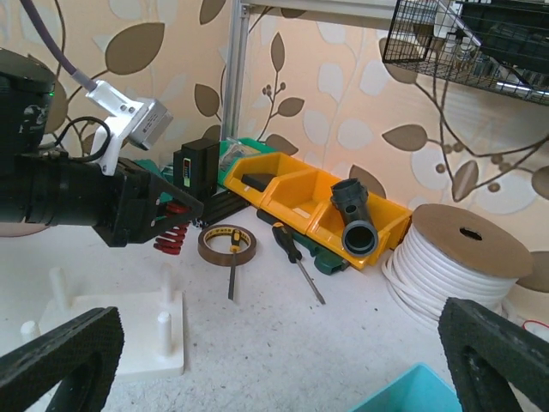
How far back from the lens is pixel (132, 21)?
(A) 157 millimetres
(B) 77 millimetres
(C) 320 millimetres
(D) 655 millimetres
D
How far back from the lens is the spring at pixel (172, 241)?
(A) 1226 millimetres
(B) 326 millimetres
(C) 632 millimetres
B
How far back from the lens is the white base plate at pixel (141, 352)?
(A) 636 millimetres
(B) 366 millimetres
B
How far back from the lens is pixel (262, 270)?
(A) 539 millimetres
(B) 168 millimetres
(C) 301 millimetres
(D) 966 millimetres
A
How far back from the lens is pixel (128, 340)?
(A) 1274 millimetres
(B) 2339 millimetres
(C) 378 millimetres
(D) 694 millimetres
C
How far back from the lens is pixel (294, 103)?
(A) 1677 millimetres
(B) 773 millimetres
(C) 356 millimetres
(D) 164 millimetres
B
